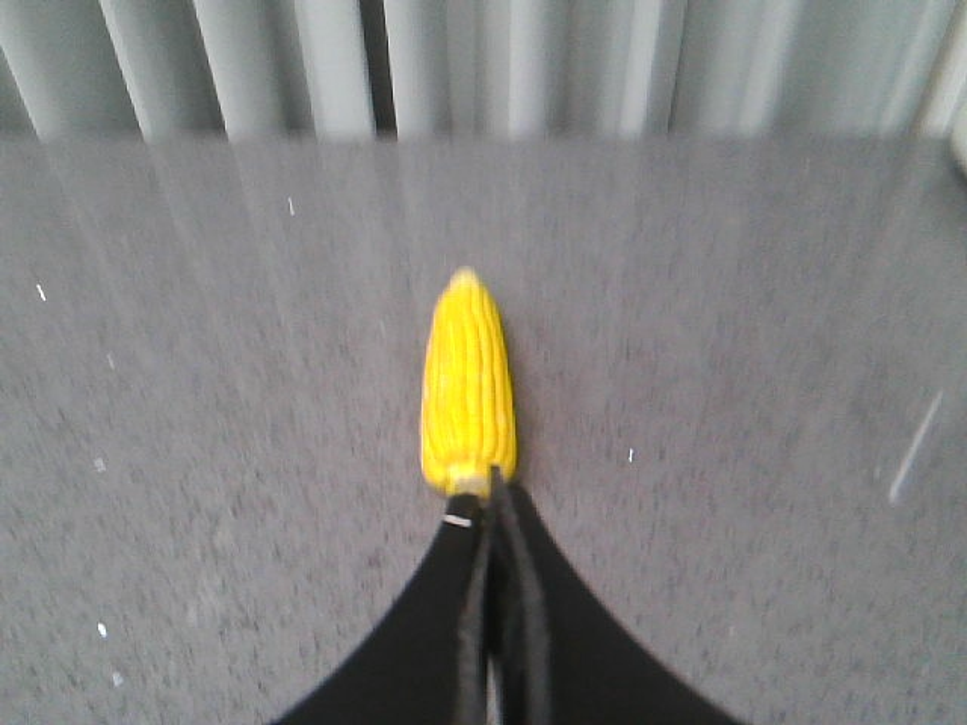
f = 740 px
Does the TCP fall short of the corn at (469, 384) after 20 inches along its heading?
no
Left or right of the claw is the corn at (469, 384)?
left
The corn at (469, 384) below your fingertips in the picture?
no
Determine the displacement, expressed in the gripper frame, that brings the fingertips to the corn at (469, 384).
0.4 inches left, then 3.6 inches down, then 10.7 inches forward
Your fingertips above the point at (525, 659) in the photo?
yes
